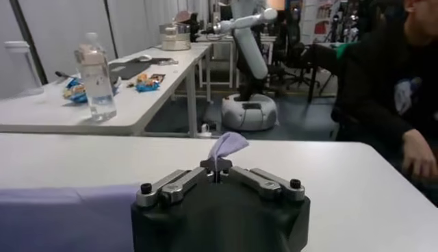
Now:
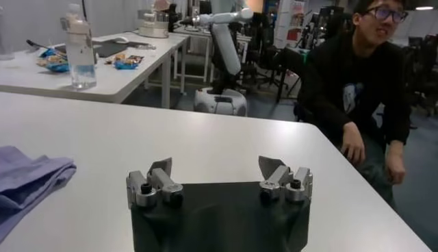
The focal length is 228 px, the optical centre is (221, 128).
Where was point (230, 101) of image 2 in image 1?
[259, 107]
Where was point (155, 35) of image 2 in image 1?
[178, 47]
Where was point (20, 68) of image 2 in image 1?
[47, 103]
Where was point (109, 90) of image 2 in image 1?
[129, 120]
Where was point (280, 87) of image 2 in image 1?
[311, 86]
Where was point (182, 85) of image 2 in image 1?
[208, 94]
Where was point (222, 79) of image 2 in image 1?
[249, 84]
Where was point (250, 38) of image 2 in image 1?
[274, 38]
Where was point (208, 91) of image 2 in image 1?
[235, 98]
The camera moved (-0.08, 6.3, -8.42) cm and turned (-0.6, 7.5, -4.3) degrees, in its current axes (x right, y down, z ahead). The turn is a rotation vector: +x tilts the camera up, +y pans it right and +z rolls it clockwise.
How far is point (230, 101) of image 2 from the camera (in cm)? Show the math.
Match in image 1: (259, 107)
Lens distortion: small
With the camera's turn undone = (259, 107) rotated by (0.6, -7.5, 4.3) degrees = (230, 107)
Disparity in y = 107 − 101 = 6 px, too small to triangulate
Depth by eye ≈ 232.2 cm
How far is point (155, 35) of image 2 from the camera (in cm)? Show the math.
Match in image 1: (178, 47)
Lens distortion: small
With the camera's turn undone = (178, 47) rotated by (0.6, -7.5, 4.3) degrees = (153, 37)
Disparity in x = 153 − 155 = -2 px, too small to triangulate
Depth by eye ≈ 210.7 cm
